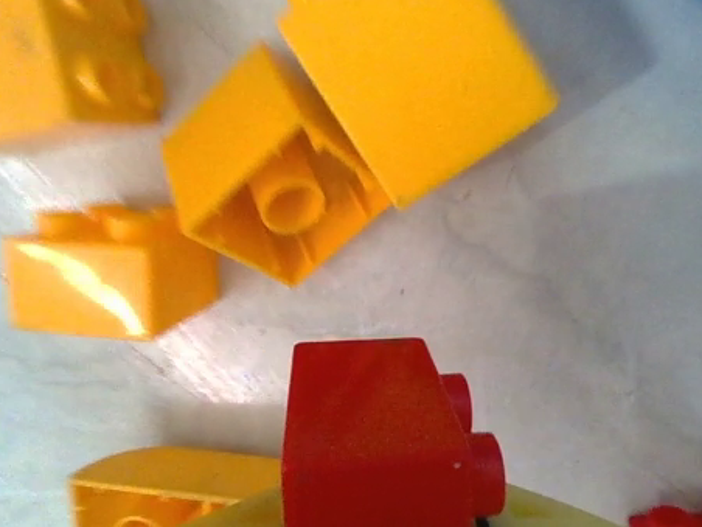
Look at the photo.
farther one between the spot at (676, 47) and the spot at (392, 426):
the spot at (676, 47)
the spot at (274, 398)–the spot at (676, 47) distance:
11.9 cm
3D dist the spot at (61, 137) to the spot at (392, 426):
10.6 cm
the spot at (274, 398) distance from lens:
15.3 cm
